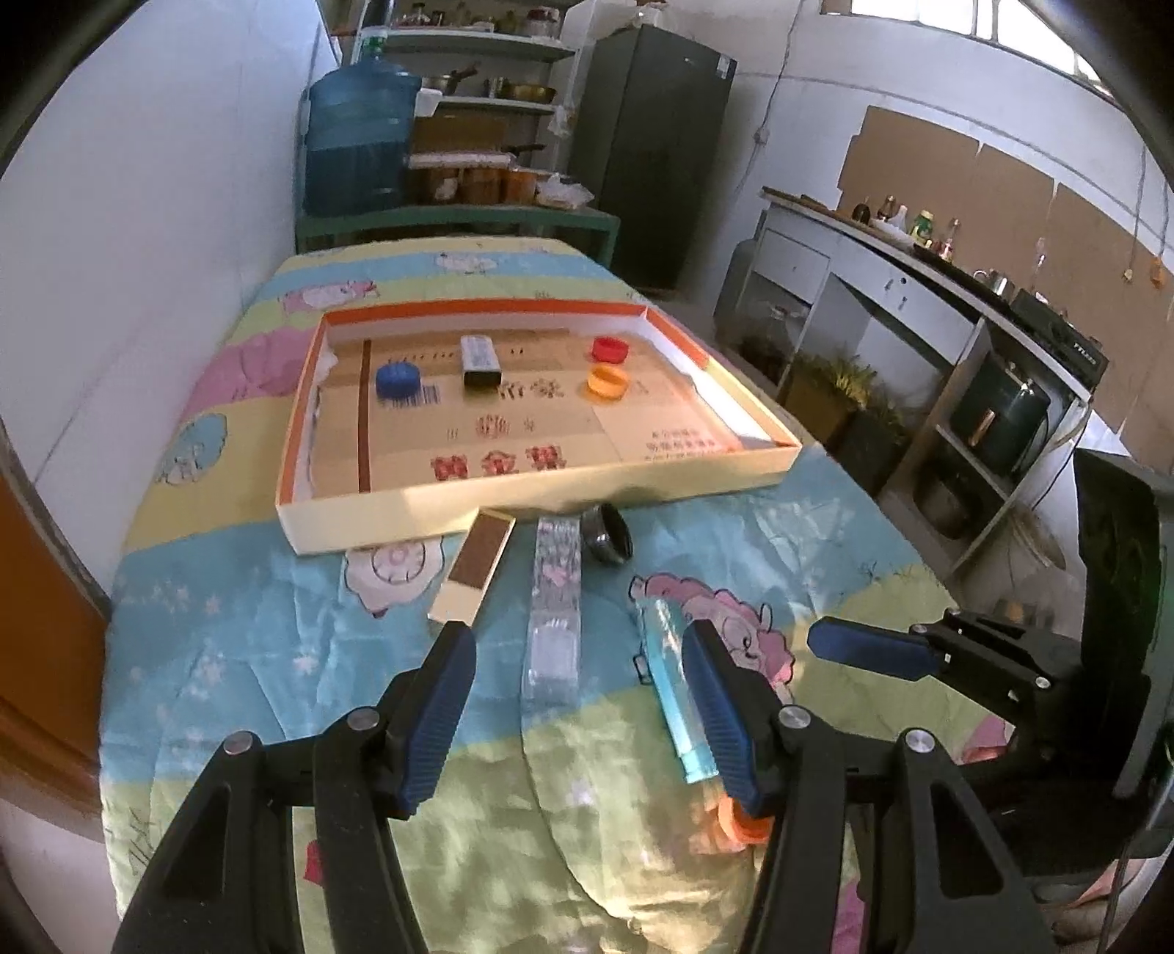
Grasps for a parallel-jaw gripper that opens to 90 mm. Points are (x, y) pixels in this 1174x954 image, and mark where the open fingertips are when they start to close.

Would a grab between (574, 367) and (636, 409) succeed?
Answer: Yes

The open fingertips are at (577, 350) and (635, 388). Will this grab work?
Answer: No

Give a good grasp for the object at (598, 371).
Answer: [[573, 375], [641, 396]]

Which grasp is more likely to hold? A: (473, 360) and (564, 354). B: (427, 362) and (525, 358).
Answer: B

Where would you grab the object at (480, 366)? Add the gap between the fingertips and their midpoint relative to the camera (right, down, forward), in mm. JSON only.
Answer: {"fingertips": [[446, 363], [509, 364]], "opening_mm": 45, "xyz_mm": [-72, -105, 301]}

